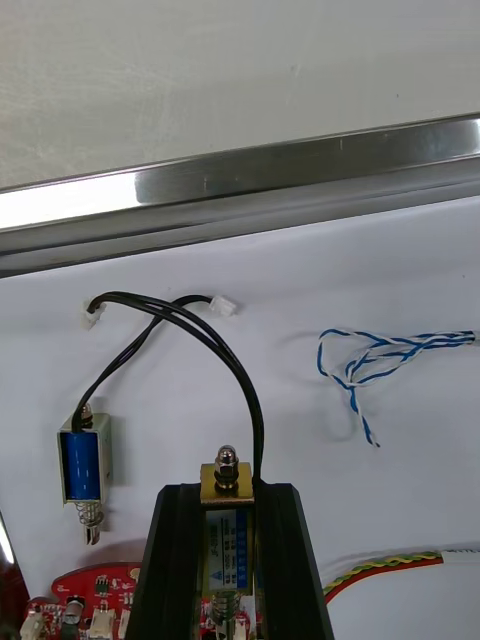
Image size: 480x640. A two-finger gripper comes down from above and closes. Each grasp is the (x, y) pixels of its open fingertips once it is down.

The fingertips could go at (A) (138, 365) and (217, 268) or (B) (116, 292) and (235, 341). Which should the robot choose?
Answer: A

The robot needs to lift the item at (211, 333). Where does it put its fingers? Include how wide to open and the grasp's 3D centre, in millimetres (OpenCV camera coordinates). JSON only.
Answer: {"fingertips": [[161, 350], [195, 278]], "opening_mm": 29, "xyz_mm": [-19, 2, 140]}

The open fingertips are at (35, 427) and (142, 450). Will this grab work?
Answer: Yes

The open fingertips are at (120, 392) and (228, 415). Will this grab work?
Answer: No

